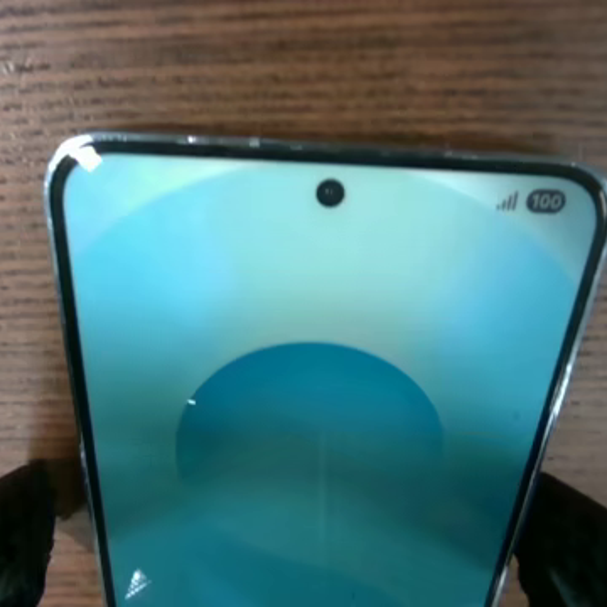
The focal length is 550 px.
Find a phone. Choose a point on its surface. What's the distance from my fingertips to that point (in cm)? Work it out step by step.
Where the fingertips would meet: pixel (285, 498), depth ≈ 9.5 cm
Phone: pixel (326, 294), depth ≈ 7.2 cm
Forward = object depth - fingertip depth = 7.2 - 9.5 = -2.3 cm
Right of the fingertips ≈ 0.6 cm
Down from the fingertips ≈ -3.5 cm
Total distance = √(forward² + right² + down²) = √((-2.3)² + 0.6² + (-3.5)²) = 4.2 cm
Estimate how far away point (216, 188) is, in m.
0.066
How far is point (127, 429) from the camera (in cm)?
8.1
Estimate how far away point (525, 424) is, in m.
0.080
